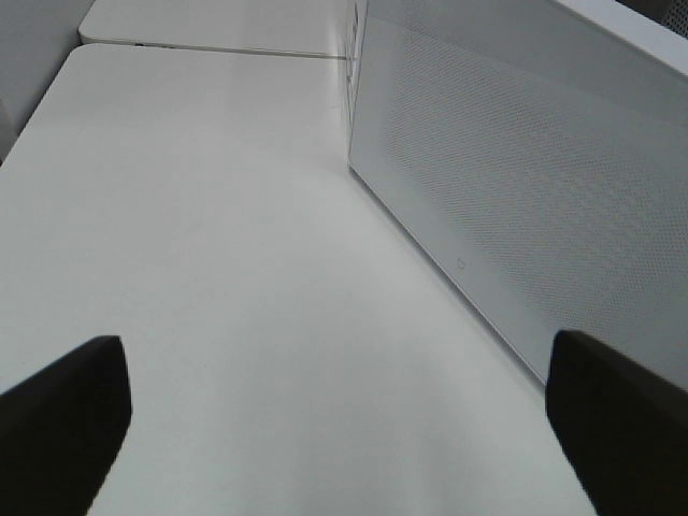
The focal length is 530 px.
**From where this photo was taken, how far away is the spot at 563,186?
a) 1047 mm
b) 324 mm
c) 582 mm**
b

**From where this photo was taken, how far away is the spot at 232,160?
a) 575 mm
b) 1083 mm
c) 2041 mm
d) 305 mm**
a

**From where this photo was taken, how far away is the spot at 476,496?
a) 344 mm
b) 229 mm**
a

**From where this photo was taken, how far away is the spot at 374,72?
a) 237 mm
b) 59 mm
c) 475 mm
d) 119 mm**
c

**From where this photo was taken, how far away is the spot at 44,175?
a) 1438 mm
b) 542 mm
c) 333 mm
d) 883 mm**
b

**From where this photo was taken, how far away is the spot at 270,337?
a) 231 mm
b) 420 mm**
b

